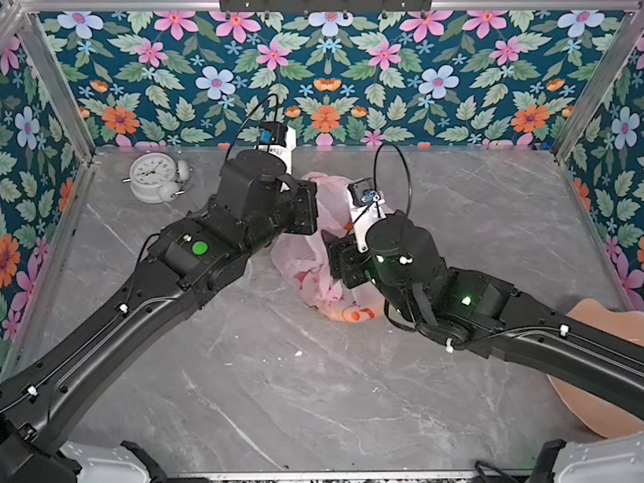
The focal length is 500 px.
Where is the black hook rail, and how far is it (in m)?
(306, 5), 0.939 m
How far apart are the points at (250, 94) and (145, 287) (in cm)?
74.9
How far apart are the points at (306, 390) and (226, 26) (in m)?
0.721
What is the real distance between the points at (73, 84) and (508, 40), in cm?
95.2
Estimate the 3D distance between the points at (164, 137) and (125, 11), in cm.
34.1
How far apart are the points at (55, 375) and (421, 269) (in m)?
0.361
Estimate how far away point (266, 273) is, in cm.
101.6
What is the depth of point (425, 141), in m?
1.247
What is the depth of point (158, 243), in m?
0.511
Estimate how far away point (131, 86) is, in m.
1.126
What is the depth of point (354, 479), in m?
0.783
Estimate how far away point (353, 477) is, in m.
0.783
